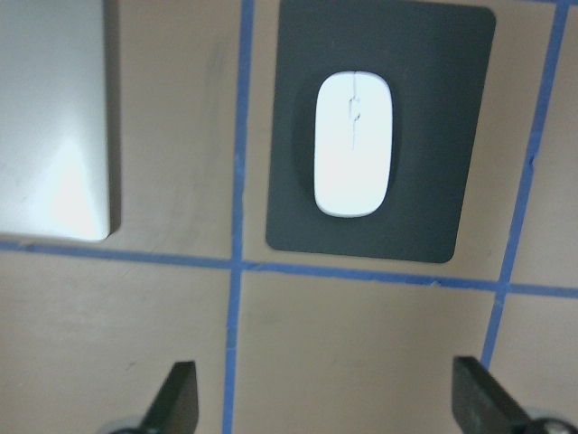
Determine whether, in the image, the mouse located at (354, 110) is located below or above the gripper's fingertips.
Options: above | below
above
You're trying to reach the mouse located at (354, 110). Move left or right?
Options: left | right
right
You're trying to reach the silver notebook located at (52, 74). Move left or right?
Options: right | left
left
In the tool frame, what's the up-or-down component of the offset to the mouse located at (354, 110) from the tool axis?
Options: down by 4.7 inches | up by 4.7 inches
up by 4.7 inches
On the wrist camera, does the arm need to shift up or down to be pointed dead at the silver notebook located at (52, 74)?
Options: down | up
up
